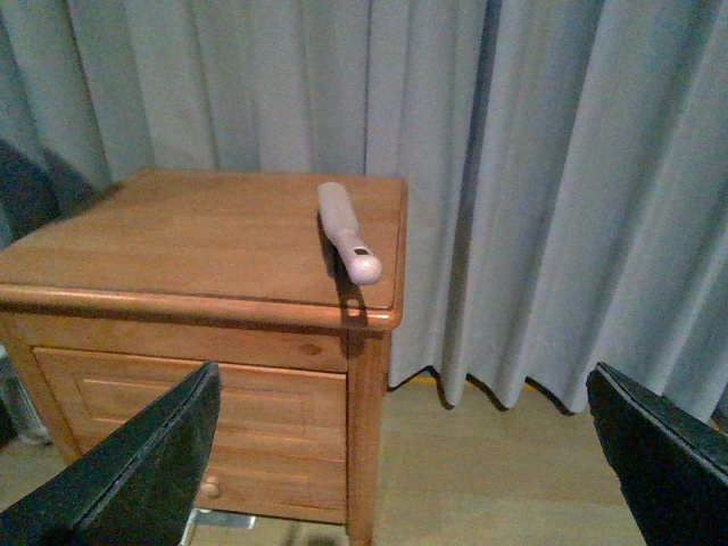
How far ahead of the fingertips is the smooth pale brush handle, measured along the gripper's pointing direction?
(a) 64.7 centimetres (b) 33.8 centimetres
b
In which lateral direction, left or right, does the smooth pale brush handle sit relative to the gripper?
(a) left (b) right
a
